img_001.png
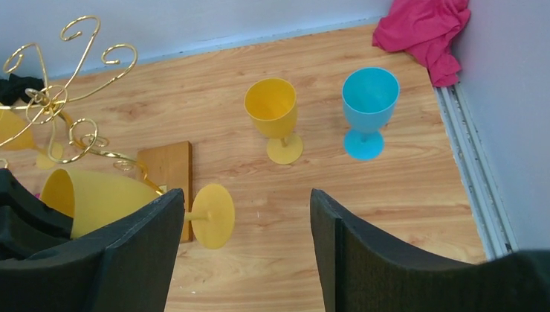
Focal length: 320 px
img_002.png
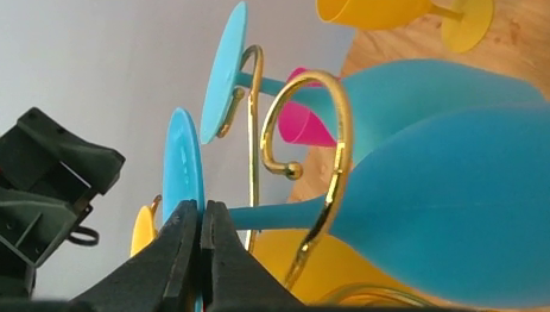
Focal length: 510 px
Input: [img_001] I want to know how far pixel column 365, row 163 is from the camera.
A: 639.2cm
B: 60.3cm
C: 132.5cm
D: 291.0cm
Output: B: 60.3cm
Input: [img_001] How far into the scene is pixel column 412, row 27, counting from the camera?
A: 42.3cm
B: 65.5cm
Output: B: 65.5cm
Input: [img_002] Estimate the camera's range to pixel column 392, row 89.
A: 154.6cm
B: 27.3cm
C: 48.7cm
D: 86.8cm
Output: B: 27.3cm
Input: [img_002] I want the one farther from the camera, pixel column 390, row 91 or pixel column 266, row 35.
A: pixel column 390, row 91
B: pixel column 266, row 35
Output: B: pixel column 266, row 35
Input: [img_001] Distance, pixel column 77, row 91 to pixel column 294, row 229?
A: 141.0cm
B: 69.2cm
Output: B: 69.2cm
